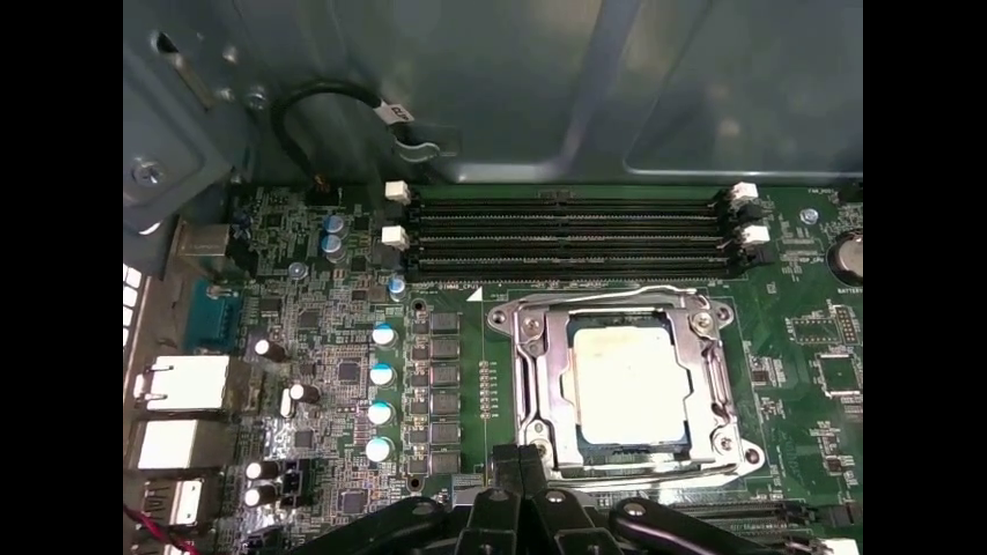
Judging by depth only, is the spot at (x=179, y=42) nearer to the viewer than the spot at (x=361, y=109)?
yes
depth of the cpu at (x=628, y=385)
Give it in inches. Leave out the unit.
6.7
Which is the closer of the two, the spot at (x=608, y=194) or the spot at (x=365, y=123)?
spot at (x=365, y=123)
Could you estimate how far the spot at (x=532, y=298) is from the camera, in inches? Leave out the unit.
7.4
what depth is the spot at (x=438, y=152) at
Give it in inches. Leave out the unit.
7.4
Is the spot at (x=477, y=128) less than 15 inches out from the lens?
yes
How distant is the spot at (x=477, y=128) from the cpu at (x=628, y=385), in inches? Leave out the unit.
4.5
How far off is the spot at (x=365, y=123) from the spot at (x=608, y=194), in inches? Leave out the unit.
4.3
